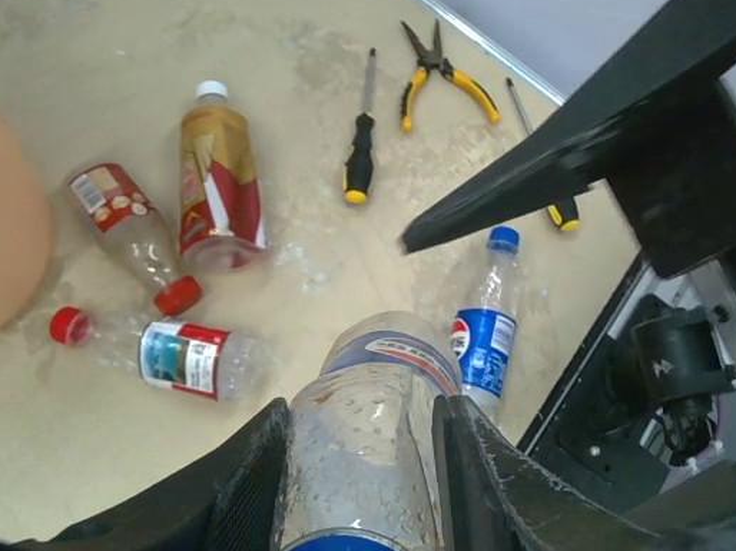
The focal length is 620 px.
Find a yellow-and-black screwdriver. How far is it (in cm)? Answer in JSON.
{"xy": [360, 166], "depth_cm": 61.1}
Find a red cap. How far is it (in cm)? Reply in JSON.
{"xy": [178, 298], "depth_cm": 52.4}
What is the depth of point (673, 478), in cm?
59.6
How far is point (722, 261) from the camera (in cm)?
18.0
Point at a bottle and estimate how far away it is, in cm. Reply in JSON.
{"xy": [123, 216], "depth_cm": 52.1}
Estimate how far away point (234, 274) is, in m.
0.578
